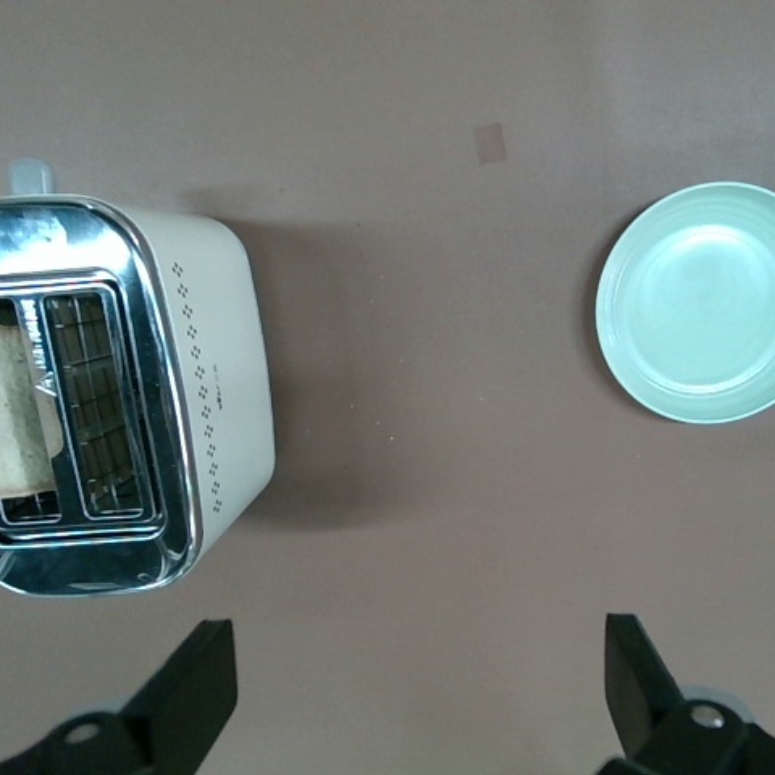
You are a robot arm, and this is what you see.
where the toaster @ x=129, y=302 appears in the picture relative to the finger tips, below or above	above
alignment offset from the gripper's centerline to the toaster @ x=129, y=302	18.3 centimetres left / 9.8 centimetres up
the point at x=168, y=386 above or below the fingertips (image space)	above
